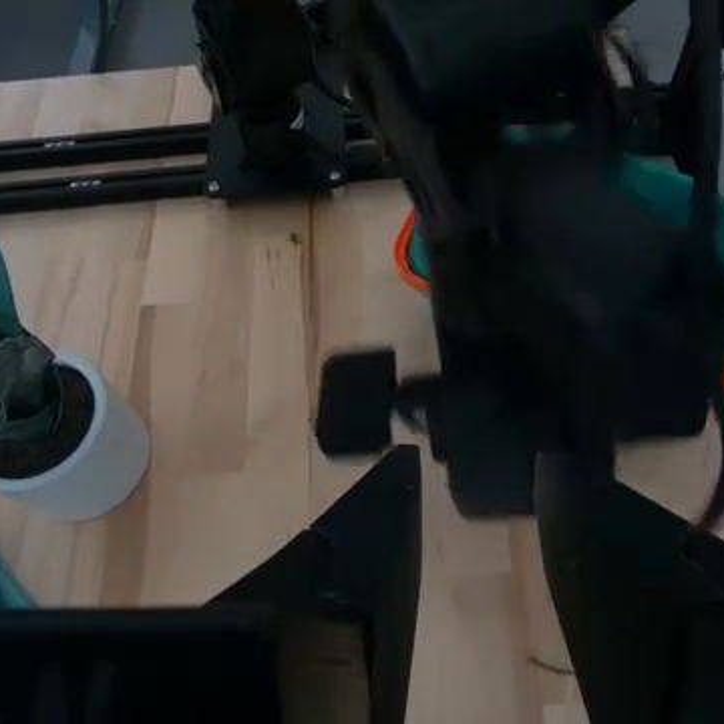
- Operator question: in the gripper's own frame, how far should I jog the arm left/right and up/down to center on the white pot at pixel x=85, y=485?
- To line the gripper up with the white pot at pixel x=85, y=485 in its own frame, it should move 227 millimeters left and 158 millimeters down.
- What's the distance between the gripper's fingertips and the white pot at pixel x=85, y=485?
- Measured from the fingertips, the white pot at pixel x=85, y=485 is 386 millimeters away.
